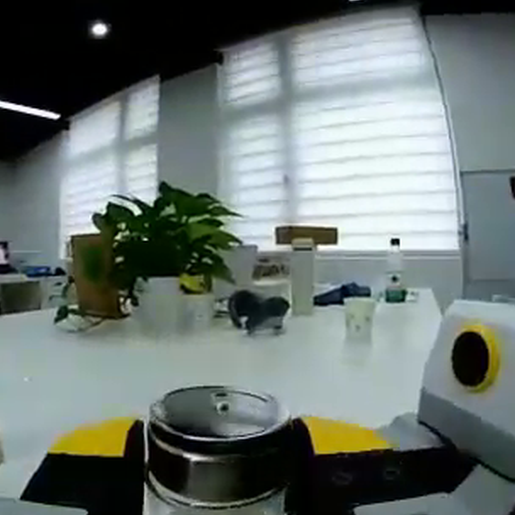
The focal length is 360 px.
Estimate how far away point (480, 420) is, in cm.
10.3
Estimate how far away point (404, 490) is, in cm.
5.7
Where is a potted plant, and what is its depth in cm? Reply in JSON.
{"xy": [170, 238], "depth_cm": 82.3}
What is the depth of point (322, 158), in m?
2.277
